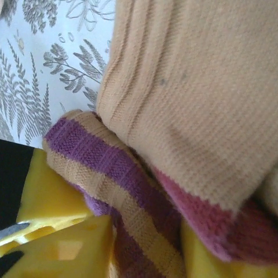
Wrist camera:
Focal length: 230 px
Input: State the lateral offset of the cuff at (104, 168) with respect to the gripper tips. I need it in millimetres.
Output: 19 to the left
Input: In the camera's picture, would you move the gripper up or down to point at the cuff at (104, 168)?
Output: up
